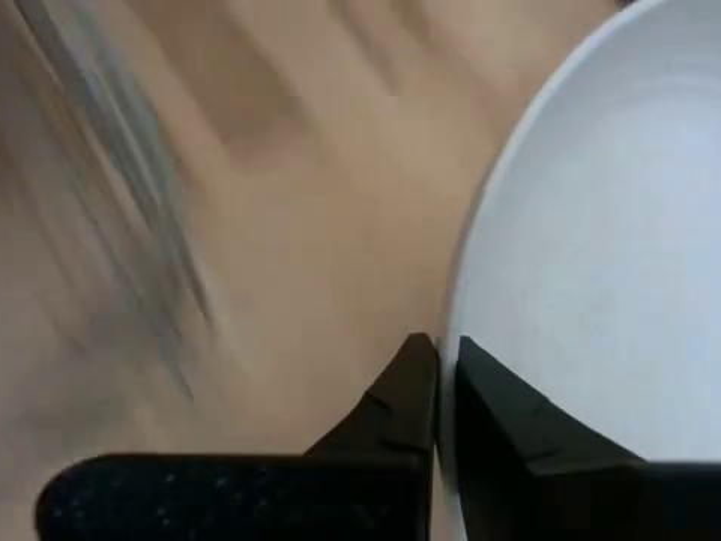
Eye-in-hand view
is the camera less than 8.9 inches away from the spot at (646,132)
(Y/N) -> Y
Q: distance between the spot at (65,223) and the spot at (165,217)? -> The segment joining the spot at (65,223) and the spot at (165,217) has a length of 1.7 inches.
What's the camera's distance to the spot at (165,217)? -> Looking through the camera, the spot at (165,217) is about 8.5 inches away.
